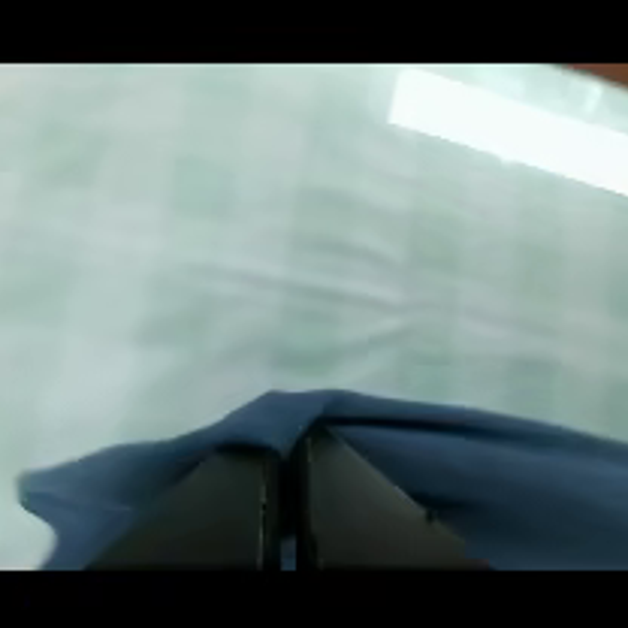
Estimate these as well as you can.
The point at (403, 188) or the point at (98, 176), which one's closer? the point at (98, 176)
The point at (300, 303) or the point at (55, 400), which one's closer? the point at (55, 400)
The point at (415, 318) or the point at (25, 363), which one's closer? the point at (25, 363)
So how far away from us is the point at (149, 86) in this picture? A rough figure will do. 422 mm
